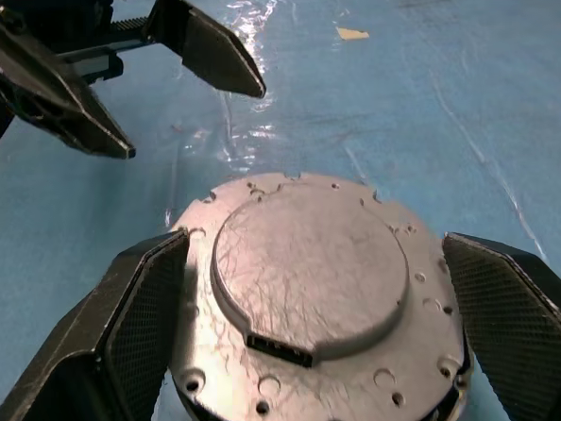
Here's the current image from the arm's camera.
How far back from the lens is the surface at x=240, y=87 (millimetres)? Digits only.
170
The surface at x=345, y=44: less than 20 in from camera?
yes
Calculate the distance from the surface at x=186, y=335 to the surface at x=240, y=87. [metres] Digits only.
0.120
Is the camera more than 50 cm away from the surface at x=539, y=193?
no
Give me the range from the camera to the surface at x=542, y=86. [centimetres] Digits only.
24.5
